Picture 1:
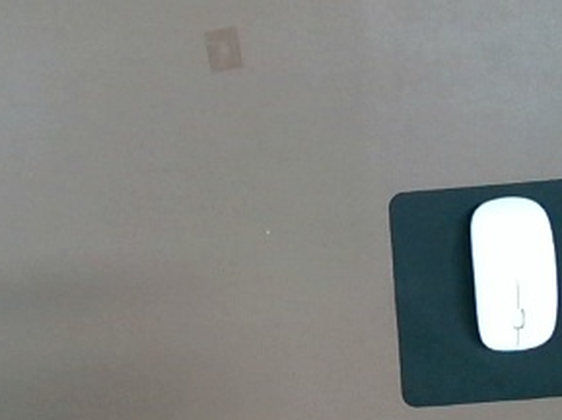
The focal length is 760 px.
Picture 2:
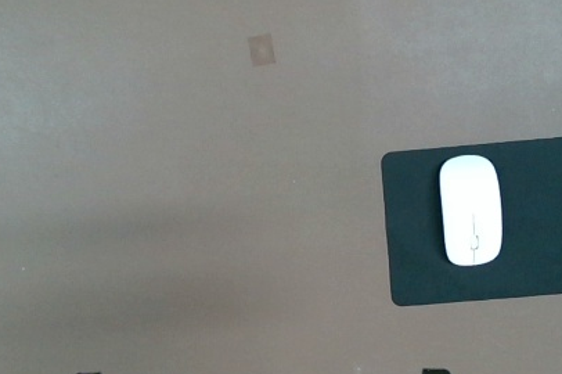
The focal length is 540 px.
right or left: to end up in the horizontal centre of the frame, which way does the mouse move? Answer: Left
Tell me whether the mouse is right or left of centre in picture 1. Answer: Right
